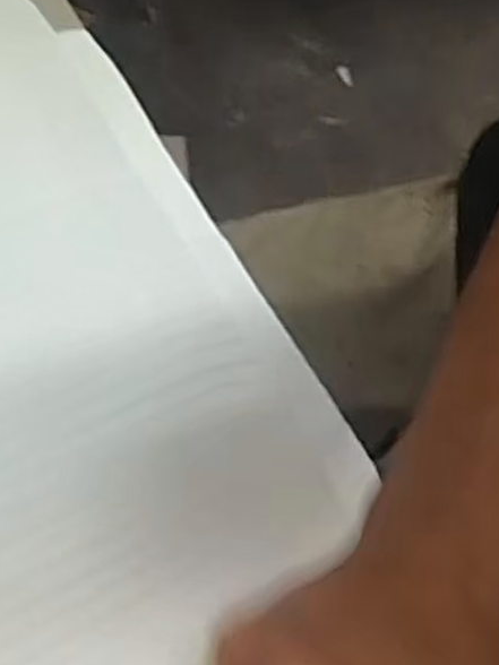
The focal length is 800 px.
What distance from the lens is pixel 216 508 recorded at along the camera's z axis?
35.7 cm

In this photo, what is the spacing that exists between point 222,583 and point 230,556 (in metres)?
0.011

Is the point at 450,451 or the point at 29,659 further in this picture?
the point at 29,659

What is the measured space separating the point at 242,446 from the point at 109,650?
105 mm

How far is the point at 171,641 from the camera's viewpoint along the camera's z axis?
335 mm

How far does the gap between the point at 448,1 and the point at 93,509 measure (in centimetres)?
147.1

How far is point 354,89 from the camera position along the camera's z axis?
4.627 feet

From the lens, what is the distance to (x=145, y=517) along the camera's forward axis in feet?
1.149

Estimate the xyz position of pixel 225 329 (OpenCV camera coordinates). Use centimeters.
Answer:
(-1.3, -0.1, 38.8)

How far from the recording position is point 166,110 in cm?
134.1

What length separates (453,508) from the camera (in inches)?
10.11

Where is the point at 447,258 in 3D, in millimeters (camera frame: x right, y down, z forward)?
(113, -43, 486)

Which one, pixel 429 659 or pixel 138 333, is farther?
pixel 138 333

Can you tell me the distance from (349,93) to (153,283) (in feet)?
3.614

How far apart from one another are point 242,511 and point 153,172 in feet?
0.615

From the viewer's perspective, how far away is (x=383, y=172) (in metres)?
1.416

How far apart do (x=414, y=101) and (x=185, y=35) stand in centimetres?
41.2

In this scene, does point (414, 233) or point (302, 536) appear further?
point (414, 233)

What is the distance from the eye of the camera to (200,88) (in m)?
1.367

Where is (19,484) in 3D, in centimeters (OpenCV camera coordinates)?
(-10.1, 6.7, 34.4)

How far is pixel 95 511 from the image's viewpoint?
34.7 cm

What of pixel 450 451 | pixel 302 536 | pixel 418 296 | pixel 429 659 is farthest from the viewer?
pixel 418 296

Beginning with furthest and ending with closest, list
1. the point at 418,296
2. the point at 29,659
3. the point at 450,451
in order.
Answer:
the point at 418,296 > the point at 29,659 > the point at 450,451
